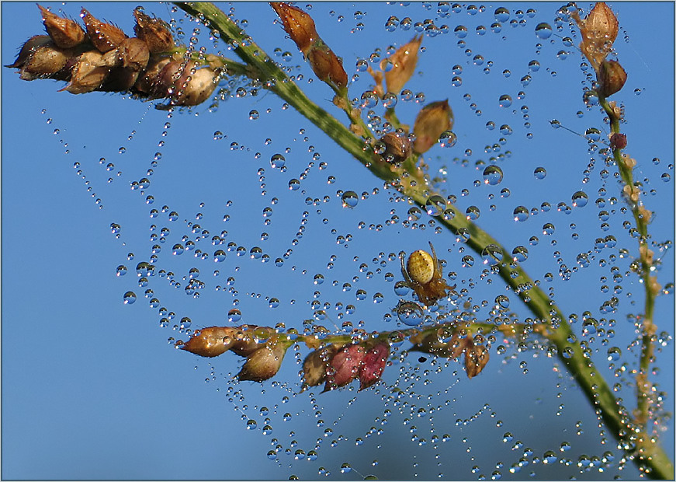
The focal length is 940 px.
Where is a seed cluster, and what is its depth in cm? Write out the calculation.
Location: (114, 60)
Edges: (24, 44), (218, 77)
Size in pixels = √((218 - 24)² + (77 - 44)²) = 197 px
Actual size ≈ 1.0 cm
Distance = focal length · actual size / size in pixels = 940 · 1.0 / 197 = 4.8 cm
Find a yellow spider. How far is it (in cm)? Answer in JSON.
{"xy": [425, 276], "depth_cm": 5.1}
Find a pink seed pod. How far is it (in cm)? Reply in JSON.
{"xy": [373, 364], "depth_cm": 4.9}
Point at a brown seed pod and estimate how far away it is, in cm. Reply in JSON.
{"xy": [210, 341], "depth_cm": 4.9}
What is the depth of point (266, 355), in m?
0.050
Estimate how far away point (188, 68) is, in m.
0.050
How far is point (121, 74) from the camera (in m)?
0.048
